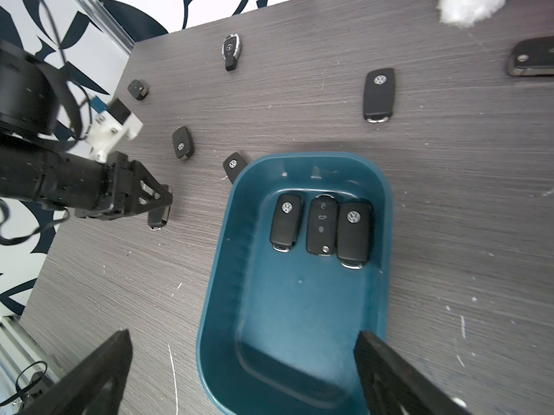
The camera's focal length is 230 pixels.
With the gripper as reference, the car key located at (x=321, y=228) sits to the right.
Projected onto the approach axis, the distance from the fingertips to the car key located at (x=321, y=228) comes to 16.6 centimetres.
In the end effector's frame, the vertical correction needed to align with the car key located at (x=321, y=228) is 4.9 centimetres down.
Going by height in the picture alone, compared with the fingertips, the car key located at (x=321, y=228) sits higher.
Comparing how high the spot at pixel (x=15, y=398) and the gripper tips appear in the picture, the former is lower.
